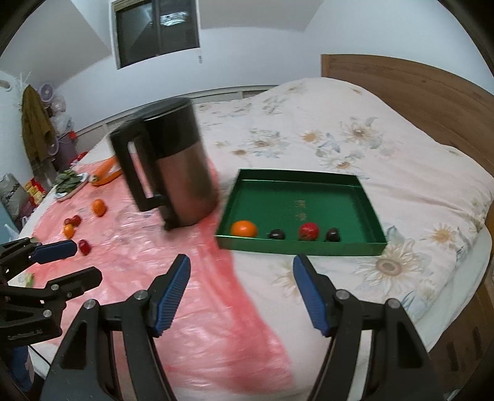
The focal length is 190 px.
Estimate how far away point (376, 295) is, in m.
0.199
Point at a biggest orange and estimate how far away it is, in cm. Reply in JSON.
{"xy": [242, 227], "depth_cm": 30.9}
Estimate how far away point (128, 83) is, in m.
1.456
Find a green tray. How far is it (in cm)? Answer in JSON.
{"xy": [283, 199], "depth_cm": 40.8}
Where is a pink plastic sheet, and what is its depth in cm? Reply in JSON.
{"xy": [218, 343], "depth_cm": 17.4}
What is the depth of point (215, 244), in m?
0.321
